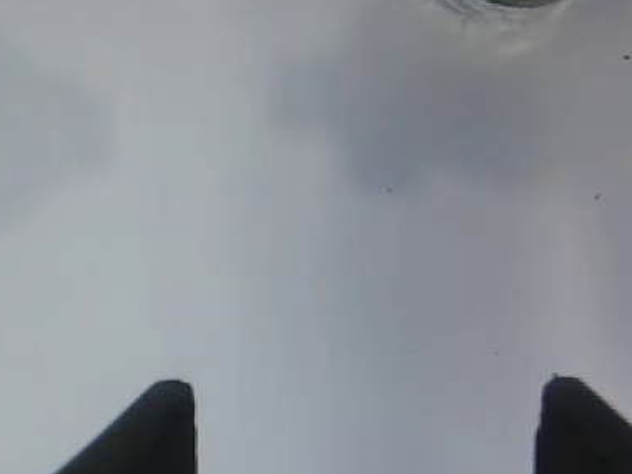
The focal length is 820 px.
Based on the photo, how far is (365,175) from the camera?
11.02 inches

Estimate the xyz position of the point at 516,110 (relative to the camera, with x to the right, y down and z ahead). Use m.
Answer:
(0.071, -0.045, 0.287)

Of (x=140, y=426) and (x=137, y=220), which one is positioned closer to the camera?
(x=140, y=426)

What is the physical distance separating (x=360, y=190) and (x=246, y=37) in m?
0.064

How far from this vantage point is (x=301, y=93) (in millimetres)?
276

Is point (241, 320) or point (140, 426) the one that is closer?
point (140, 426)

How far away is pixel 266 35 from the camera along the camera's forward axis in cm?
27.3

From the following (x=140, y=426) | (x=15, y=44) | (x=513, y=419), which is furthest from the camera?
(x=513, y=419)

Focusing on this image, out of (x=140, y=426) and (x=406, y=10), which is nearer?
(x=140, y=426)

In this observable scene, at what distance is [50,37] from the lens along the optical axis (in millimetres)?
264

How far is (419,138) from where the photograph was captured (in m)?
0.282

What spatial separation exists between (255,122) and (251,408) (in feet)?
0.316

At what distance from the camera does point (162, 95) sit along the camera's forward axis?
0.269m

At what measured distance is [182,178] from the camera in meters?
0.271

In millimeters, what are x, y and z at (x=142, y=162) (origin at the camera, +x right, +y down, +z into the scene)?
(-57, -24, 269)

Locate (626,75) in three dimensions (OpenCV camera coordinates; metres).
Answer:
(0.112, -0.058, 0.292)

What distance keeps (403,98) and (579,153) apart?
0.068 meters

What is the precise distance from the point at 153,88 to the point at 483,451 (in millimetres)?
169

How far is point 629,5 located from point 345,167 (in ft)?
0.392

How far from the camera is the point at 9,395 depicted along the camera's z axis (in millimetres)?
267

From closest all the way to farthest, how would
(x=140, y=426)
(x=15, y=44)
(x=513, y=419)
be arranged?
(x=140, y=426) → (x=15, y=44) → (x=513, y=419)

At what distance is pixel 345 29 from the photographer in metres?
0.277

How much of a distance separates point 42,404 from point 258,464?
7.3cm
